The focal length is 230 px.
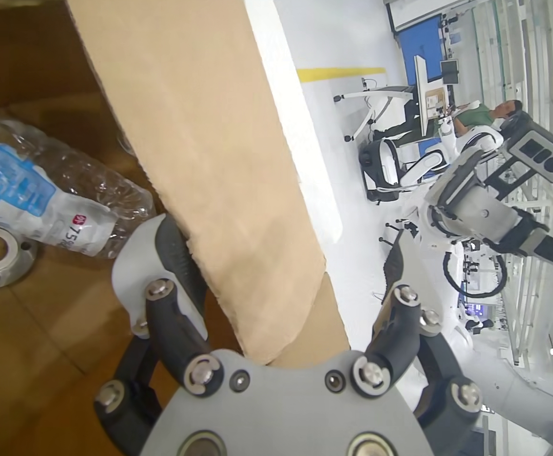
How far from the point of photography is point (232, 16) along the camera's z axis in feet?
0.447

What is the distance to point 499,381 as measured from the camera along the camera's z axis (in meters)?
0.356

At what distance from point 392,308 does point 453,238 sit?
293 millimetres

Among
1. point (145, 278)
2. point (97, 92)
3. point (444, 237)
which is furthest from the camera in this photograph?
point (444, 237)

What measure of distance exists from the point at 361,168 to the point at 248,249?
9.057ft

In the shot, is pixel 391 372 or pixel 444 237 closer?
pixel 391 372

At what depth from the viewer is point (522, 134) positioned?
211 millimetres

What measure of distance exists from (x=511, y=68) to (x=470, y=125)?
357.1 centimetres

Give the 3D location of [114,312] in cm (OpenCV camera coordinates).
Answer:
(-15.4, 8.0, 21.8)

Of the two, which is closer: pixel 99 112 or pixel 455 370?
pixel 455 370

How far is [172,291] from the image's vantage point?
0.076 meters

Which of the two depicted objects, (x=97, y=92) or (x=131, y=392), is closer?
(x=131, y=392)

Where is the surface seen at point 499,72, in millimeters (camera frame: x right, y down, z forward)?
(4610, -3218, 3979)

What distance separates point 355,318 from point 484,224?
2.291 meters

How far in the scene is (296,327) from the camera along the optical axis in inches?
7.16

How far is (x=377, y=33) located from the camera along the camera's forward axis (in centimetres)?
345.5

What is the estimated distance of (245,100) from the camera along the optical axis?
0.146 meters

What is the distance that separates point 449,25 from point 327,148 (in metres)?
4.902

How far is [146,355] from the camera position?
77 millimetres

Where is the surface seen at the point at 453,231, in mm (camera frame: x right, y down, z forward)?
(226, 5, 274)

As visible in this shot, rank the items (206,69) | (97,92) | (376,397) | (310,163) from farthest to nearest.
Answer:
(310,163) → (97,92) → (206,69) → (376,397)

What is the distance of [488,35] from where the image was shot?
3746 millimetres

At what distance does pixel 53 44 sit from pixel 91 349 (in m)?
0.234
